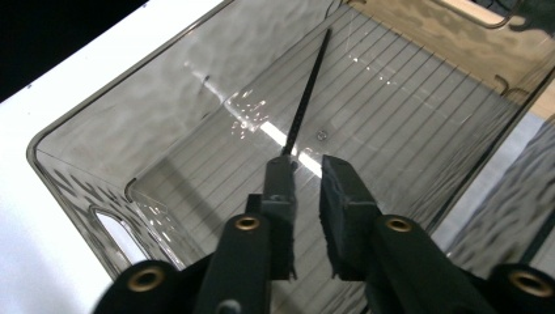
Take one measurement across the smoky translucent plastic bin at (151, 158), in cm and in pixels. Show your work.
Actual size ≈ 20.1 cm
Edges: (28, 156), (490, 156)
Size in the image = 490 − 28 = 462 px
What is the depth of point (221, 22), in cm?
17.2
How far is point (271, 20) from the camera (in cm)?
20.1
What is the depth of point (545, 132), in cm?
18.9
